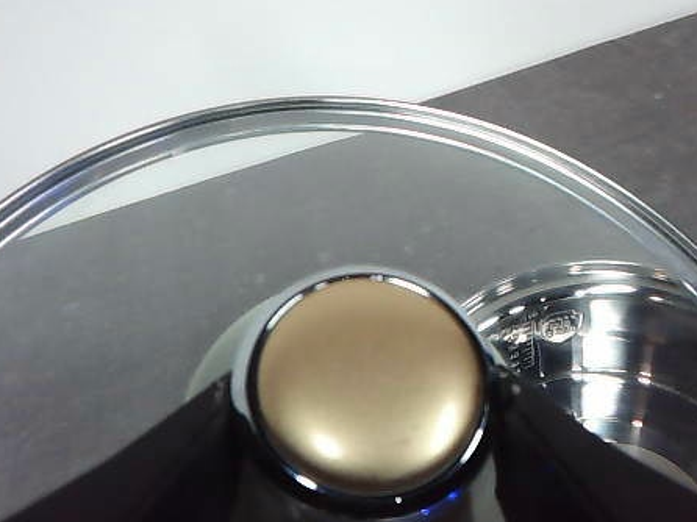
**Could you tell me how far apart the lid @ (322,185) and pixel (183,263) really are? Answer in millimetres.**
Around 170 mm.

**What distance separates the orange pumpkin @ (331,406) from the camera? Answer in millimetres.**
Orange pumpkin not visible.

